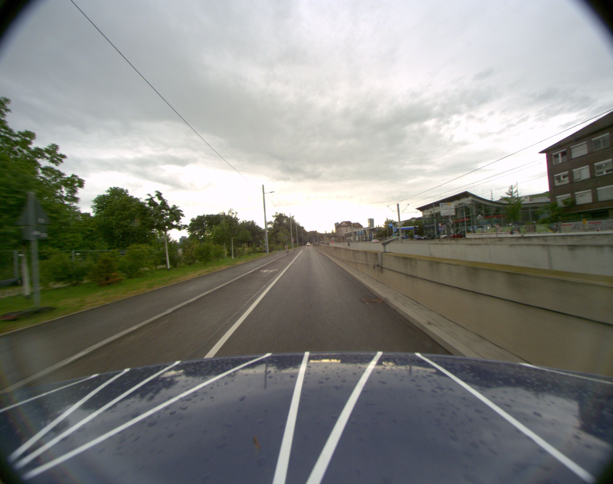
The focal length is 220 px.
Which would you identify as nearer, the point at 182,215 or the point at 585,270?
the point at 585,270

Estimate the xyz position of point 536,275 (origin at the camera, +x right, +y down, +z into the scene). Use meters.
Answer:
(11.83, 1.60, 11.13)

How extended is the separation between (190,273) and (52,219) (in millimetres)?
7466

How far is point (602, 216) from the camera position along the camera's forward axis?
3522 cm

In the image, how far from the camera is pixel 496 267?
44.4 feet

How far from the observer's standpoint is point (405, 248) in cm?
2632

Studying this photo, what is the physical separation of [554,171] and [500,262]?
140 feet

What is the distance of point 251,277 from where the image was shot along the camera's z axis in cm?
1121

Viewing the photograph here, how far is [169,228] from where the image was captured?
13.8 metres

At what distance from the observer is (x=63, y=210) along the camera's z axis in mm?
7073

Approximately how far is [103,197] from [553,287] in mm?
71571

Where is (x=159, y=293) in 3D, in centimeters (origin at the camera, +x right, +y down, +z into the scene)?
(-554, 182, 805)

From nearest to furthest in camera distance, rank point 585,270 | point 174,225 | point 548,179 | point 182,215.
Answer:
point 585,270 → point 182,215 → point 174,225 → point 548,179

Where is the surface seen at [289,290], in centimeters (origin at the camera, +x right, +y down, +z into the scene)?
(-67, 165, 782)

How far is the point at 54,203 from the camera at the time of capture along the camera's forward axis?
273 inches

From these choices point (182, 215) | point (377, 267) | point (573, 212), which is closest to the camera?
point (377, 267)

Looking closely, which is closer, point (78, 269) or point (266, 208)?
point (78, 269)

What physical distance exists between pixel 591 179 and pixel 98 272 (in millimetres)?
59348

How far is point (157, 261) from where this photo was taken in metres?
15.9

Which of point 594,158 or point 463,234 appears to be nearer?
point 594,158

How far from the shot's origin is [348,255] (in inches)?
493

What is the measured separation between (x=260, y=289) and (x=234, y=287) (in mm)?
1273

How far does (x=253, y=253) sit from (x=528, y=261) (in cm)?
3353
